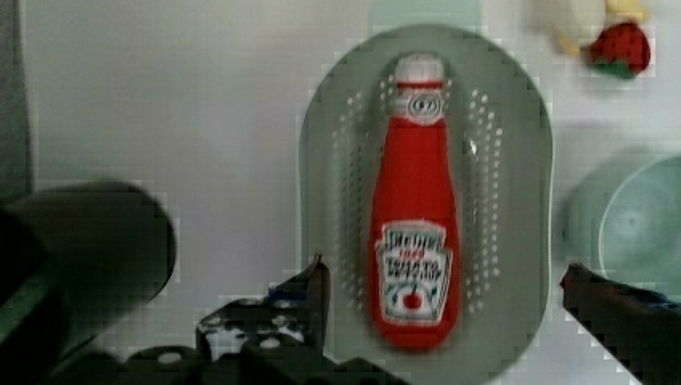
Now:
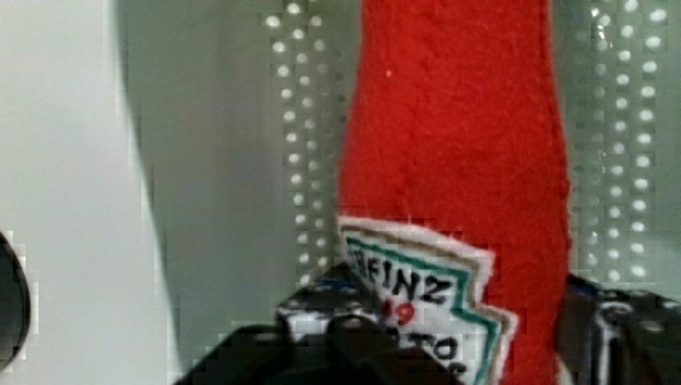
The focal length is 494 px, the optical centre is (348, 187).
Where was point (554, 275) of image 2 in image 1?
moved
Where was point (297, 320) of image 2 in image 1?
moved
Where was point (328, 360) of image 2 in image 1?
on the gripper
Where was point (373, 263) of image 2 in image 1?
moved
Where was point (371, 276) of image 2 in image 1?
moved
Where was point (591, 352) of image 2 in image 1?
on the gripper
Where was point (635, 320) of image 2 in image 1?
on the gripper
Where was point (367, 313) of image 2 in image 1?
on the gripper
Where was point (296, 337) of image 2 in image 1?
on the gripper
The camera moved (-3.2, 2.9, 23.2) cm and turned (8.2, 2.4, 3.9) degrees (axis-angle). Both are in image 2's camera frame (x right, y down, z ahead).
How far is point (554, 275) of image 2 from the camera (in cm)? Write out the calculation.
Same point in image 1: it moved, so can't triangulate
Estimated depth ≈ 13.6 cm
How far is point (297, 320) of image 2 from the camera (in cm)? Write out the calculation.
Same point in image 1: it moved, so can't triangulate
Estimated depth ≈ 11.4 cm
